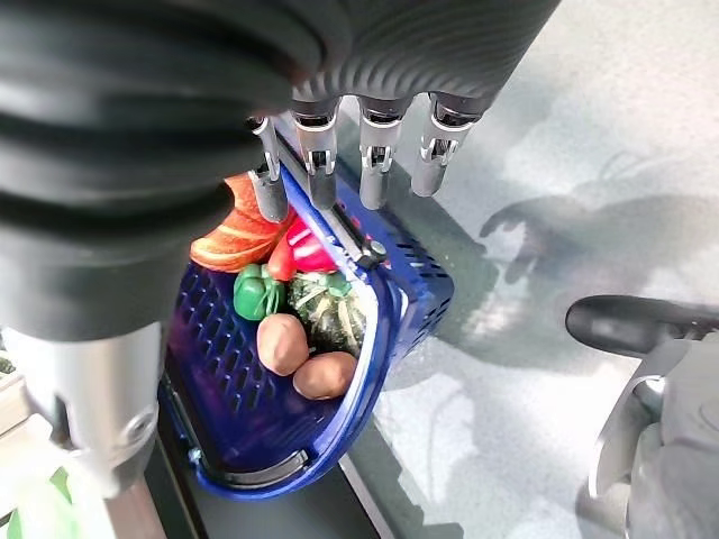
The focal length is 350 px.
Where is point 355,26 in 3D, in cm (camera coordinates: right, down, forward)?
(0.2, -4.7, 6.4)

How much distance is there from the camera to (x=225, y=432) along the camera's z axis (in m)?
0.410

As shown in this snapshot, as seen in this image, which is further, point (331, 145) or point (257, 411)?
point (257, 411)

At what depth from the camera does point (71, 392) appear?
6.6 cm

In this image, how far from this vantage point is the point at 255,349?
52.1 cm

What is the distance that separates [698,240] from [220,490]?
62.1cm

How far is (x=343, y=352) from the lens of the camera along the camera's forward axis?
0.511 m

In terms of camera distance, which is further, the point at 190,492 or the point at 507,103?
the point at 507,103

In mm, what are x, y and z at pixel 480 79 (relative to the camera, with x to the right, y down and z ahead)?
(34, -52, 90)

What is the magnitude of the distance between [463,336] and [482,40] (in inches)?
23.15

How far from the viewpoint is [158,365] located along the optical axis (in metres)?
0.078

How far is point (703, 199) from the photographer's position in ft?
1.434

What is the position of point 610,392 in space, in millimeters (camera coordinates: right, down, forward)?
(380, 152, 517)

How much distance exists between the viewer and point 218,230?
1.483 ft

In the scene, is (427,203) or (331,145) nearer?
(331,145)

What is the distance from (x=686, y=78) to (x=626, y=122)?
75mm

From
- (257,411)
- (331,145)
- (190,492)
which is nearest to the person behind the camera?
(331,145)

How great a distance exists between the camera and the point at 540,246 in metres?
0.543

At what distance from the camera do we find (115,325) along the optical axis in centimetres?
6.2

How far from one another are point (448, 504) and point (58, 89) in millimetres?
787

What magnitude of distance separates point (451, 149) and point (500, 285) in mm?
475

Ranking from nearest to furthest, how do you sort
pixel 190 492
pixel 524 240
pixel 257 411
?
1. pixel 190 492
2. pixel 257 411
3. pixel 524 240

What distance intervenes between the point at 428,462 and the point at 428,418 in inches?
3.34
